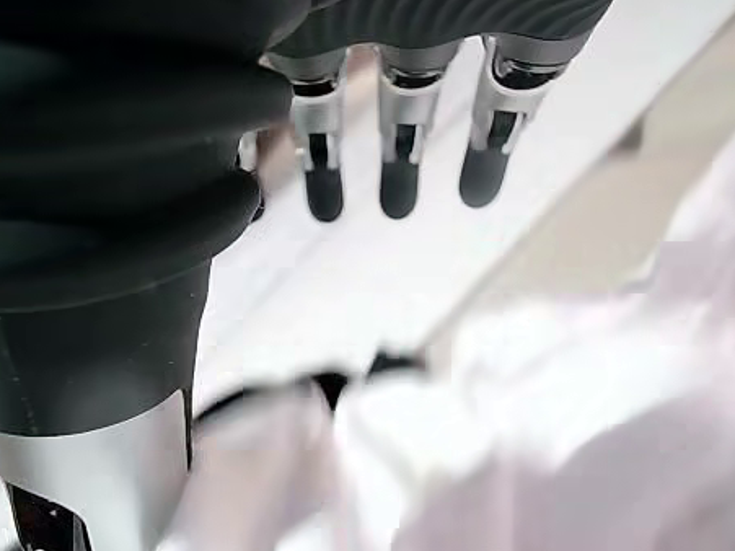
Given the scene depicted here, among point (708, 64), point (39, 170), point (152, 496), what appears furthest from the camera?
point (708, 64)

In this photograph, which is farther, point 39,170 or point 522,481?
point 522,481

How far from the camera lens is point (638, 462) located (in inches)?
5.49

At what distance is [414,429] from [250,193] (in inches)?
4.19

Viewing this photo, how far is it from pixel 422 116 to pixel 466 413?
8.8 centimetres

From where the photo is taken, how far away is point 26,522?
3.47 inches

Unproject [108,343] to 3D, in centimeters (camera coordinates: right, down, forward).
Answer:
(-3.6, 0.9, 7.0)

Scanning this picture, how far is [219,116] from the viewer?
5.5 centimetres

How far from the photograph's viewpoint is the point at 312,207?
0.158 metres

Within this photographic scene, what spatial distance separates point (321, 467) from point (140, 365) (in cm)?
6.7

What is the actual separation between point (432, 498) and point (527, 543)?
0.025m

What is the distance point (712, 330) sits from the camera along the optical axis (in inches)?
8.75

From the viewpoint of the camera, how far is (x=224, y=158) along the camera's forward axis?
63 millimetres

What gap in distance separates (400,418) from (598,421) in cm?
5.7

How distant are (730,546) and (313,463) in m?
0.110

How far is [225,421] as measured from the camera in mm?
110

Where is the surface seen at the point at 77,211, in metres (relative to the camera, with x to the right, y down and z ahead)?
(-0.028, -0.006, 0.050)

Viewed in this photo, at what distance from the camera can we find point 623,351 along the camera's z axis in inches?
6.97

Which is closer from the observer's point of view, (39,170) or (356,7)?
(39,170)

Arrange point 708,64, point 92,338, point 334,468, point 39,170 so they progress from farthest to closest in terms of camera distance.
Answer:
point 708,64 > point 334,468 > point 92,338 > point 39,170

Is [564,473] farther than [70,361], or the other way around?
[564,473]

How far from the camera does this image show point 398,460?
0.474 ft

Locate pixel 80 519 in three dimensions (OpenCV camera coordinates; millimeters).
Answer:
(-54, 45, 89)
